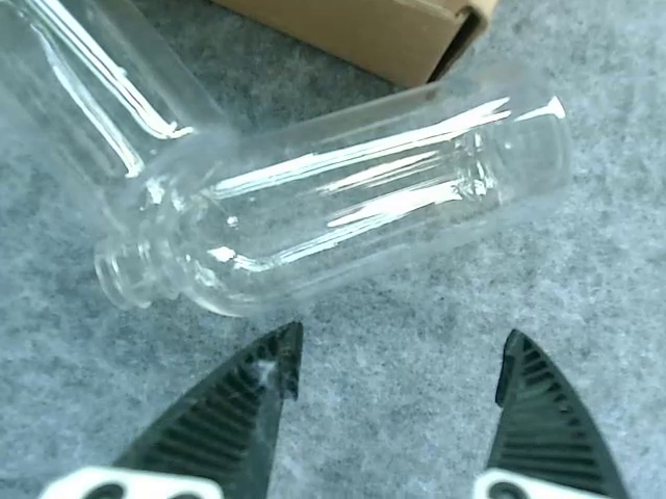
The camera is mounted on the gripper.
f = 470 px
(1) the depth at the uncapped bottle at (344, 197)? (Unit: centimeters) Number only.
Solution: 13.5
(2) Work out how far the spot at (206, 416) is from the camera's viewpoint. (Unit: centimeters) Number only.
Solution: 9.0
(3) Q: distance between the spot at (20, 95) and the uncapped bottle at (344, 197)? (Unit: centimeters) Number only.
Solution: 9.6
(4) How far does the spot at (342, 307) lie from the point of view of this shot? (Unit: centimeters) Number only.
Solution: 13.4
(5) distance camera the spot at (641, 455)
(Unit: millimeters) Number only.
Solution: 139
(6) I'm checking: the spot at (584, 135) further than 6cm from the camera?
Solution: Yes
